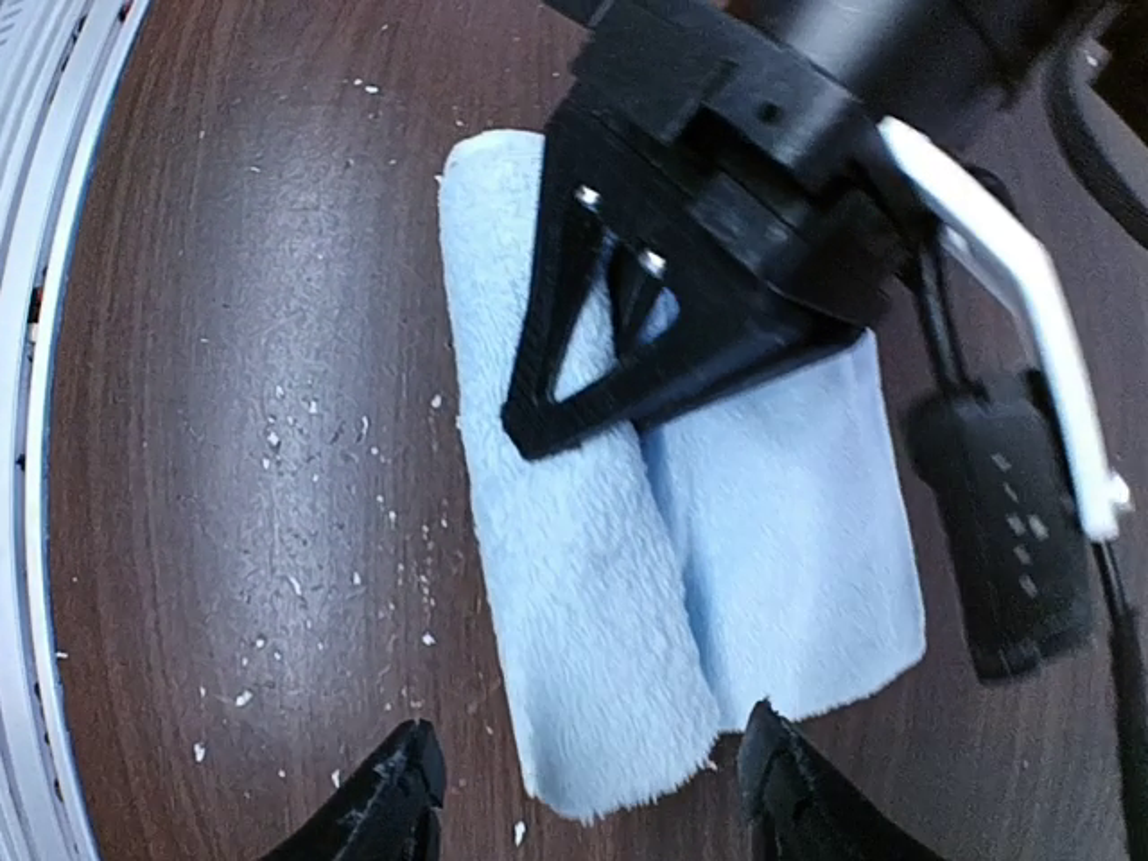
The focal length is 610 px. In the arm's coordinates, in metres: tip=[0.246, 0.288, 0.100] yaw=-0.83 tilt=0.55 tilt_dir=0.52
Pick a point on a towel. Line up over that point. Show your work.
Towel: at (632, 573)
Spot straight below the gripper: (572, 692)
Gap right in the picture ≈ 0.015 m
Gap up in the picture ≈ 0.025 m
Picture right, in the arm's axes = (cos(yaw), sin(yaw)) = (cos(-0.83), sin(-0.83)) = (0.675, -0.738)
Picture up, in the arm's axes = (-sin(yaw), cos(yaw)) = (0.738, 0.675)
Move = gap right * picture right + gap up * picture up = 0.015 * (0.675, -0.738) + 0.025 * (0.738, 0.675) = (0.029, 0.006) m
New position = tip + move = (0.246, 0.288) + (0.029, 0.006) = (0.275, 0.294) m
Distance to move = sqrt(0.029^2 + 0.006^2) = 0.030 m
Lined up before moving (within 0.02 m)? 0.030 >= 0.02, so no
